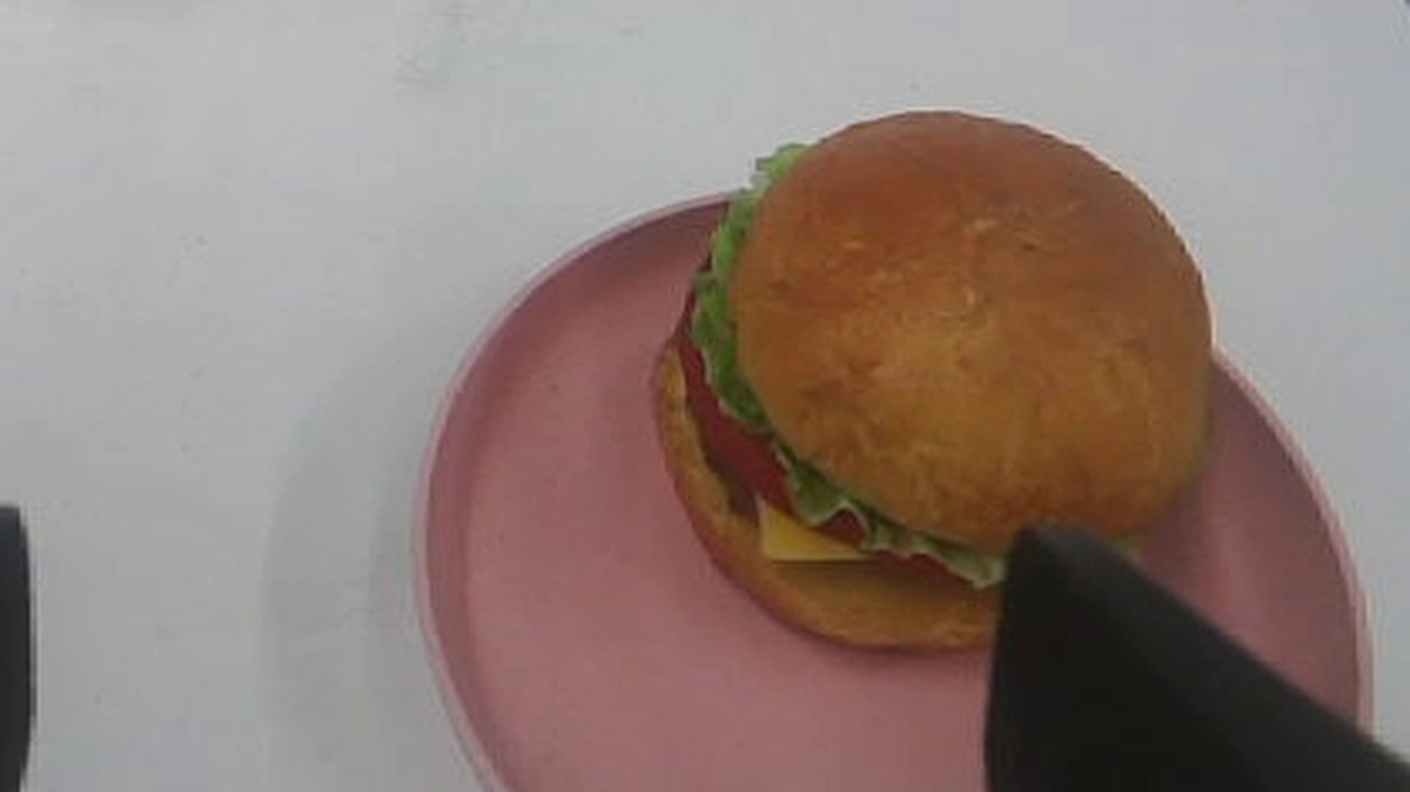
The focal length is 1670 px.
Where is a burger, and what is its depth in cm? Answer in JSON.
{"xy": [938, 350], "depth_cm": 31.5}
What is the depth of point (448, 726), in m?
0.357
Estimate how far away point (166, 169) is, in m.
0.470
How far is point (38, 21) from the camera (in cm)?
51.3
